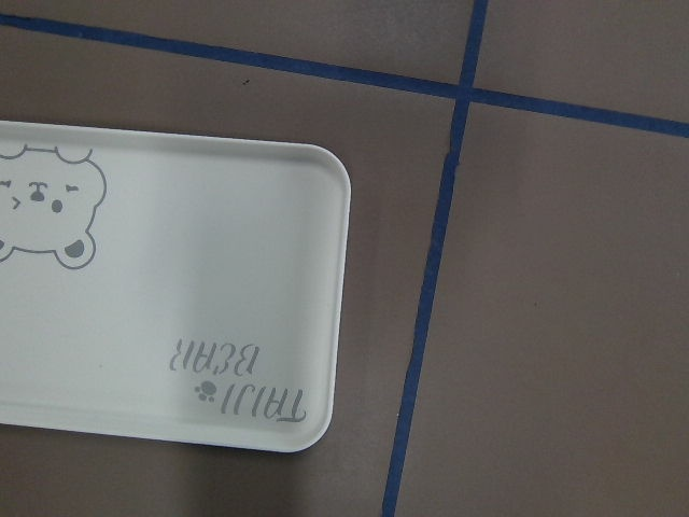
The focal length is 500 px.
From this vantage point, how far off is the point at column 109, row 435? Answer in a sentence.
The camera's distance to the point at column 109, row 435 comes out to 374 millimeters.

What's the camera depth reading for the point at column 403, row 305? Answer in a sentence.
The point at column 403, row 305 is at a depth of 368 millimeters.

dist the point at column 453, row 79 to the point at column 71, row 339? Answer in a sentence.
Taking depth into account, the point at column 453, row 79 and the point at column 71, row 339 are 343 millimeters apart.

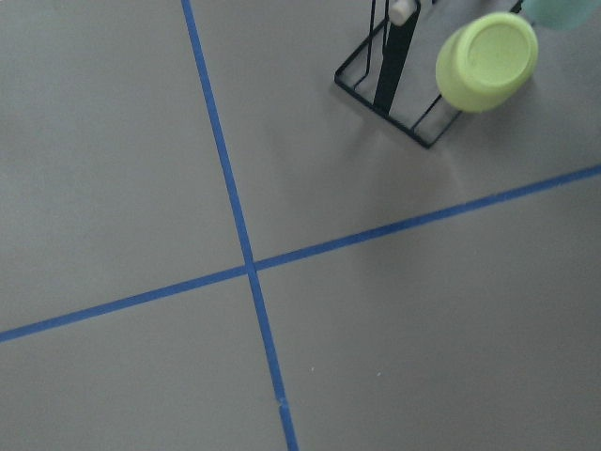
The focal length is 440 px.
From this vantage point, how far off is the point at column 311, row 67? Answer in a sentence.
The camera's distance to the point at column 311, row 67 comes out to 496 millimeters.

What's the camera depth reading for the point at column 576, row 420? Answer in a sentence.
The point at column 576, row 420 is at a depth of 416 millimeters.

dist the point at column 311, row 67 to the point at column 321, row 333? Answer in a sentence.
Taking depth into account, the point at column 311, row 67 and the point at column 321, row 333 are 294 millimeters apart.

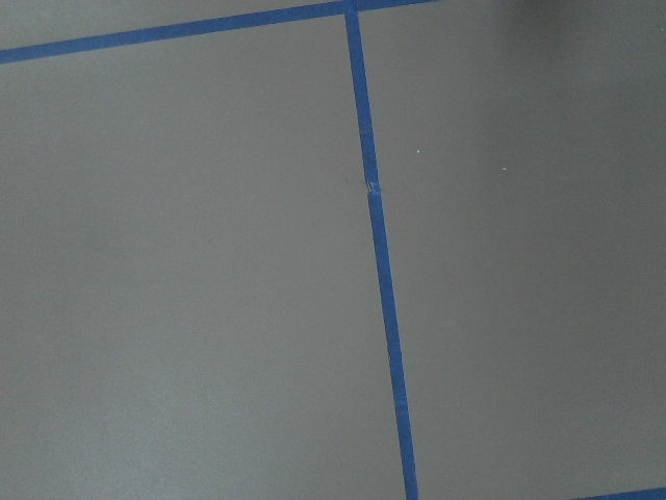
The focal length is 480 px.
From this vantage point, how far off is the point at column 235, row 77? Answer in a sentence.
The camera's distance to the point at column 235, row 77 comes out to 362 millimeters.

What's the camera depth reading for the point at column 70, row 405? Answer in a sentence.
The point at column 70, row 405 is at a depth of 378 millimeters.

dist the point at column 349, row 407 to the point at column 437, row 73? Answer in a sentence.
Taking depth into account, the point at column 349, row 407 and the point at column 437, row 73 are 262 millimeters apart.

